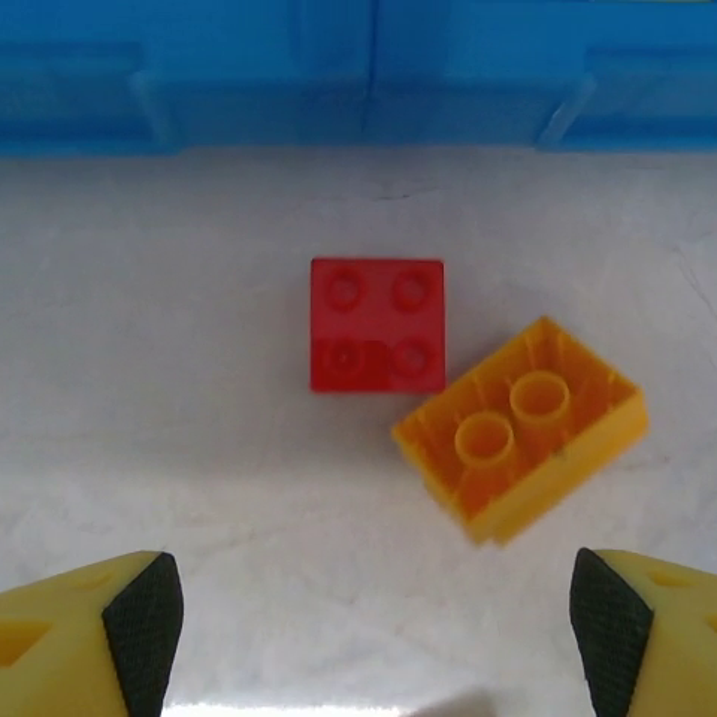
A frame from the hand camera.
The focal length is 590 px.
**Question:** If the red brick at pixel 377,323 were turned to face toward the orange-yellow brick at pixel 522,426, which way would it face in the image, right or left?
**Answer:** right

**Question:** If the red brick at pixel 377,323 and the orange-yellow brick at pixel 522,426 were accidentally swapped, on which side of the orange-yellow brick at pixel 522,426 would the red brick at pixel 377,323 then be, right or left?
**Answer:** right

